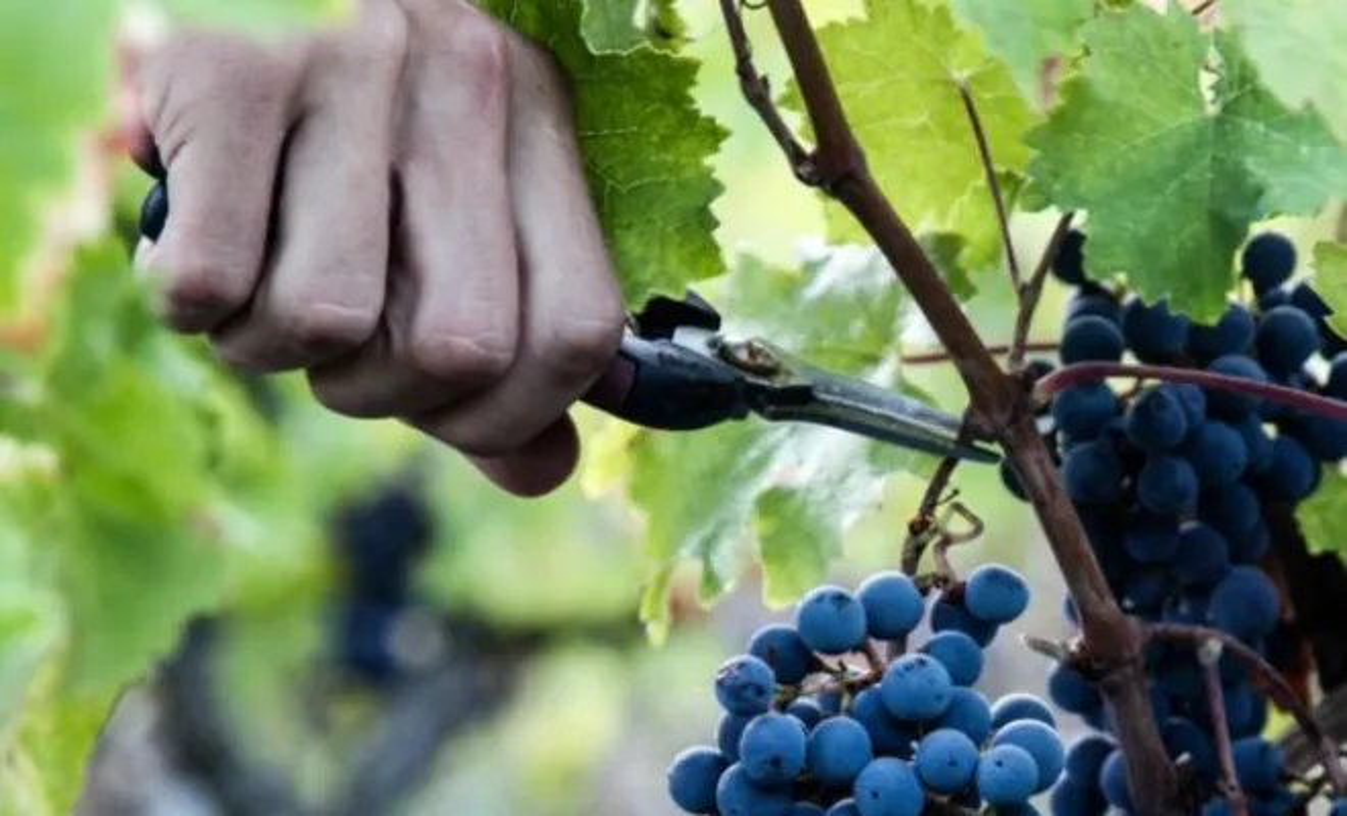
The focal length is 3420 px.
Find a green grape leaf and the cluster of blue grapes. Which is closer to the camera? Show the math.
Green grape leaf: at (770, 455), depth ≈ 70.7 cm
Cluster of blue grapes: at (376, 578), depth ≈ 200.0 cm
Comparison: 70.7 < 200.0
Answer: green grape leaf
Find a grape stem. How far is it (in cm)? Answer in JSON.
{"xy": [992, 182], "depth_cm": 66.1}
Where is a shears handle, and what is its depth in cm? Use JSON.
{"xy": [668, 388], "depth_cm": 62.9}
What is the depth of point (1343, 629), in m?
0.710
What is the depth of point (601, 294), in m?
0.596
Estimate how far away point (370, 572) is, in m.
2.002
